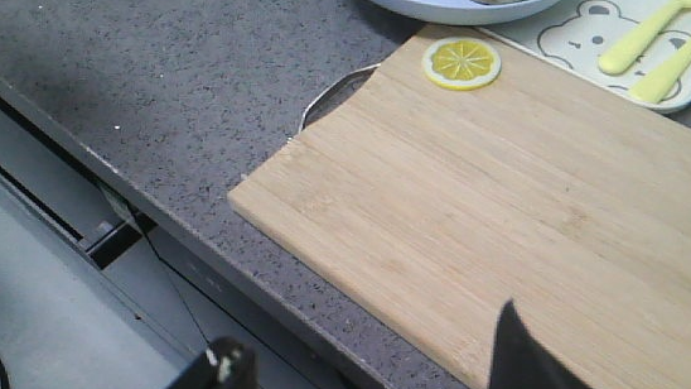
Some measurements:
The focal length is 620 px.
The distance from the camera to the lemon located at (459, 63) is 46.7 cm.
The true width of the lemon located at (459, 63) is 5.7 cm.
